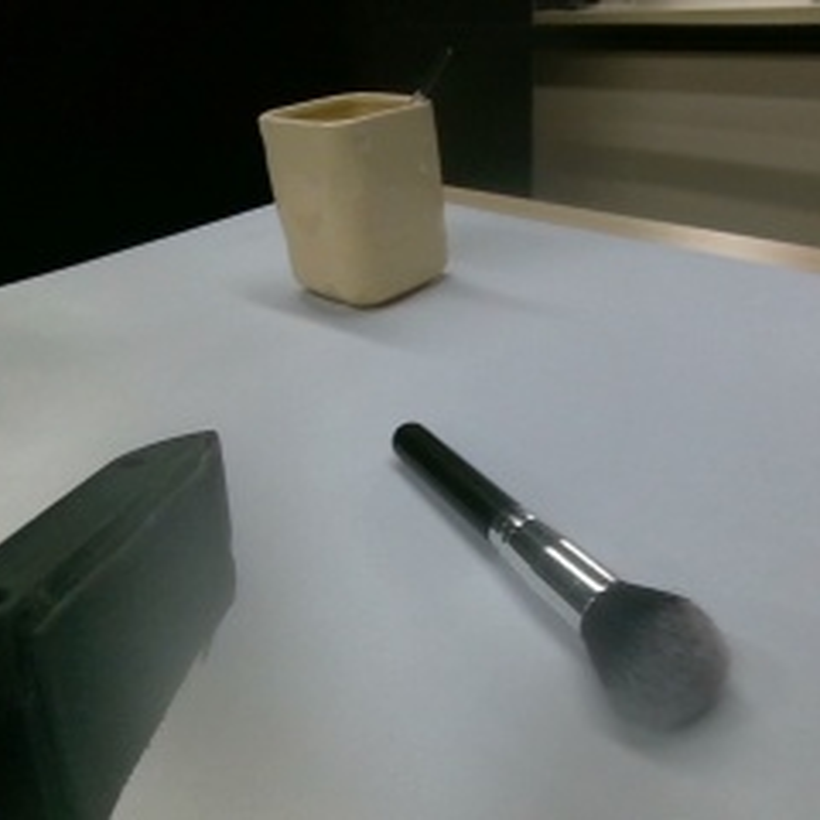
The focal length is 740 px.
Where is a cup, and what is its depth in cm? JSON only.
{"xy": [353, 162], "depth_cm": 39.9}
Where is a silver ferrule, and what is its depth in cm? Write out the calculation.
Position in the image: (544, 555)
Opposite edges: (530, 579), (565, 537)
Apparent span = √((565 - 530)² + (579 - 537)²) = 55 px
Actual span ≈ 1.7 cm
Depth = focal length × actual span / apparent span = 740 × 1.7 / 55 = 22.9 cm
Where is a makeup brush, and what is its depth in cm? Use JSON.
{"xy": [650, 637], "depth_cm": 18.7}
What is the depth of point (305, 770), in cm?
19.0
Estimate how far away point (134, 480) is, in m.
0.075
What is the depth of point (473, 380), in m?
0.361
